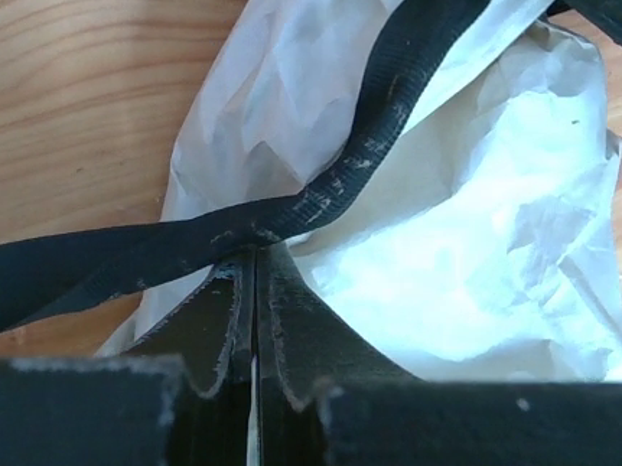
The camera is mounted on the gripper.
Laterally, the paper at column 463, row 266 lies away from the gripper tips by 2.1 in to the right.
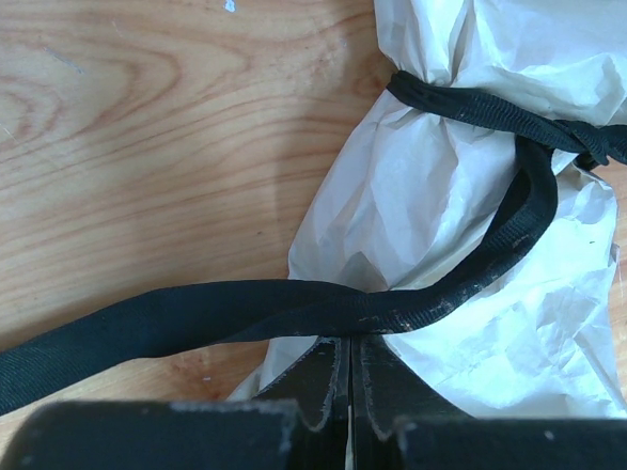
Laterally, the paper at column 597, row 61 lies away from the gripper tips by 2.3 in to the right.
